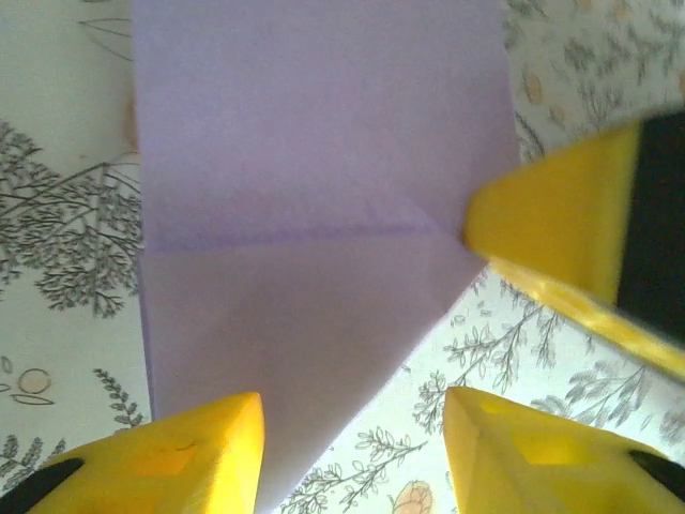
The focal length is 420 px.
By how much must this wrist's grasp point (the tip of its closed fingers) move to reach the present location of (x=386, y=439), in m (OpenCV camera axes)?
(0.014, 0.035, 0.065)

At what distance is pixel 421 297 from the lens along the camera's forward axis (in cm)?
10.9

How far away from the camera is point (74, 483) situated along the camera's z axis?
2.31 inches

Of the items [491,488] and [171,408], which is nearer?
[491,488]

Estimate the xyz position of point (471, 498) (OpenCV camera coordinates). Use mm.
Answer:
(23, 44, 76)

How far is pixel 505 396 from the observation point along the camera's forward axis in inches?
7.10

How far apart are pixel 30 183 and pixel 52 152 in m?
0.01

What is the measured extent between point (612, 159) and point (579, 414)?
0.17 metres

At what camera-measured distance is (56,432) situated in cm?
12.0

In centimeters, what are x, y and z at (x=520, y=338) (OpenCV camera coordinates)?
(7.8, 3.6, 18.6)

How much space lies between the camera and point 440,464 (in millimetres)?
166

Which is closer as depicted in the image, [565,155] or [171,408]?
[565,155]

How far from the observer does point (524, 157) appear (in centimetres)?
19.5

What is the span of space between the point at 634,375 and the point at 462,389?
177 mm

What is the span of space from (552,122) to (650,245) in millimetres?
159

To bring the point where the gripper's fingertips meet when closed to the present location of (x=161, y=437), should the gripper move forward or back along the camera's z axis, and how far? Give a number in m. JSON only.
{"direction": "back", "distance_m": 0.022}

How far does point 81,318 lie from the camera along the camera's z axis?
0.12 m

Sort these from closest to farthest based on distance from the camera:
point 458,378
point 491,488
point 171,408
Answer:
point 491,488, point 171,408, point 458,378

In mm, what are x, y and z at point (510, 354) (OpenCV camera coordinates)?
(72, 43, 183)

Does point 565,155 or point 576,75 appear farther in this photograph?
point 576,75

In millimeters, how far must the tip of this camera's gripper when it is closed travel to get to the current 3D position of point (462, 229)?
54

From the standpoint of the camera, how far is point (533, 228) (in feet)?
0.28

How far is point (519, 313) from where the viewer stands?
0.615 ft

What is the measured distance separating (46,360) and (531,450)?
0.13m

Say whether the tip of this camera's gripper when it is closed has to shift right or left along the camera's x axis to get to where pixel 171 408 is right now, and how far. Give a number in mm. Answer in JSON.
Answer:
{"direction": "left", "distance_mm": 45}

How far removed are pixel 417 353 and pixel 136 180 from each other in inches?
4.72

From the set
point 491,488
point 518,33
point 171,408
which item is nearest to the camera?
point 491,488
